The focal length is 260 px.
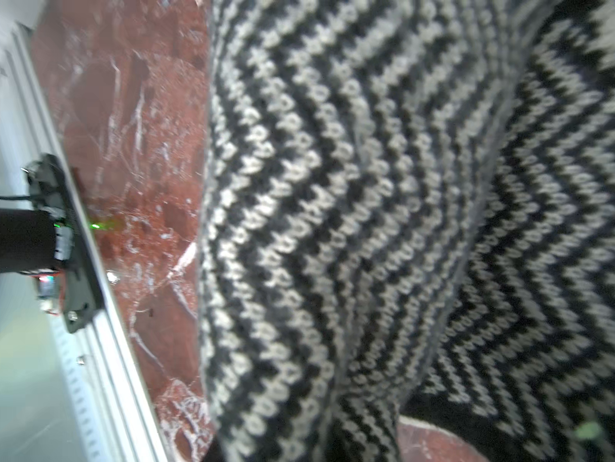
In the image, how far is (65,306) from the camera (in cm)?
25.9

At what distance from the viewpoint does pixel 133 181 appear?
9.14 inches

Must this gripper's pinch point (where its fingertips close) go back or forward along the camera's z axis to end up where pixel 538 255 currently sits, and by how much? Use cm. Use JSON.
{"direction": "forward", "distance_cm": 2.2}

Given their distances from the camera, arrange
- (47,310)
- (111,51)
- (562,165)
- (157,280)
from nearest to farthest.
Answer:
(562,165) < (157,280) < (111,51) < (47,310)

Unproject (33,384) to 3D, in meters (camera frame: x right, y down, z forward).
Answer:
(-0.376, 0.196, 0.309)

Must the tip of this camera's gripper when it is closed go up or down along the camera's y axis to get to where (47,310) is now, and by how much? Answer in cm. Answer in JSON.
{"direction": "down", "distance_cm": 3.6}

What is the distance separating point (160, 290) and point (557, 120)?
0.269m

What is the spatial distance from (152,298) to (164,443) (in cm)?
12.2

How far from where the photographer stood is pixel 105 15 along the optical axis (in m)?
0.250

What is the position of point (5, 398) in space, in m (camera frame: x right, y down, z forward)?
(-0.474, 0.245, 0.346)

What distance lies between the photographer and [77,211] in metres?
0.268

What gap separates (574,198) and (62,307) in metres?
0.419

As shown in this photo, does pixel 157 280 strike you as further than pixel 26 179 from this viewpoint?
No

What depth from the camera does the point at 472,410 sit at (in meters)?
0.118

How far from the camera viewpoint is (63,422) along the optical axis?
27.8 centimetres

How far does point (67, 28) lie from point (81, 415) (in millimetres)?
425

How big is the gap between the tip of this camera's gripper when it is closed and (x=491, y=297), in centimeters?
9.5

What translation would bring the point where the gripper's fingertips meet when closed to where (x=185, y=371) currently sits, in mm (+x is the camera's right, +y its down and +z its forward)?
(-93, 60, 114)

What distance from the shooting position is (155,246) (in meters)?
0.222

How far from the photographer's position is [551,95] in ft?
0.376

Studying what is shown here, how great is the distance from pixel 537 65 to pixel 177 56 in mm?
237

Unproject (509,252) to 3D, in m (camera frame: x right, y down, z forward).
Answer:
(0.081, 0.008, 0.118)

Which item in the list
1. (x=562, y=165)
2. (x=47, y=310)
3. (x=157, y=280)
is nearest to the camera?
(x=562, y=165)

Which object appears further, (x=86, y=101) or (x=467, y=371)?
(x=86, y=101)

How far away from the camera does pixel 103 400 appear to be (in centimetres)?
24.8

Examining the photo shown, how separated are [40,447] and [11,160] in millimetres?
378
